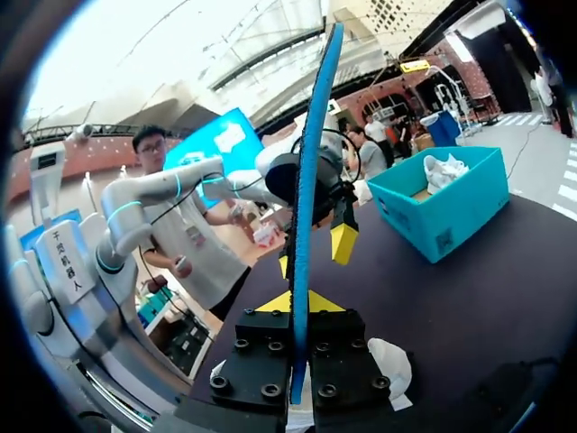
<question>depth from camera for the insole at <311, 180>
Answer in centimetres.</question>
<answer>7.1 cm or so.</answer>
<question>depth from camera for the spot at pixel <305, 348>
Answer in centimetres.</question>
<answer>7.5 cm or so.</answer>
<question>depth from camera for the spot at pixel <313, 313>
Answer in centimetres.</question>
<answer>8.3 cm or so.</answer>
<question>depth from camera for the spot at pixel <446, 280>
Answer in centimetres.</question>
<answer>25.7 cm or so.</answer>
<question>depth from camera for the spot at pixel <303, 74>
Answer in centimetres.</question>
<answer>493.0 cm or so.</answer>
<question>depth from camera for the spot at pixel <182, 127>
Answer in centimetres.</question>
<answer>440.2 cm or so.</answer>
